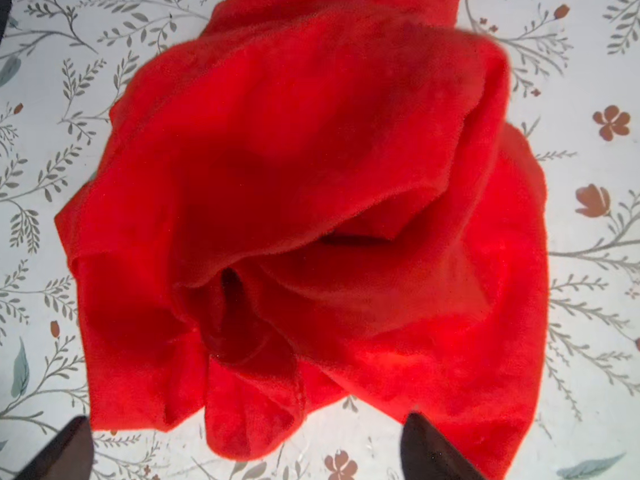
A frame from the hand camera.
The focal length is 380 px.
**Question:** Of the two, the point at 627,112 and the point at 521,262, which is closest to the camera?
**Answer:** The point at 521,262

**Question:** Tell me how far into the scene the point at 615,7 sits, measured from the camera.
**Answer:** Approximately 9.1 inches

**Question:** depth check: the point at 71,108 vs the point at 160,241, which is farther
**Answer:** The point at 71,108

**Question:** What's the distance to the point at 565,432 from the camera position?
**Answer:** Approximately 8.1 inches

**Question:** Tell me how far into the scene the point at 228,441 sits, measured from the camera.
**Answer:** Approximately 6.2 inches

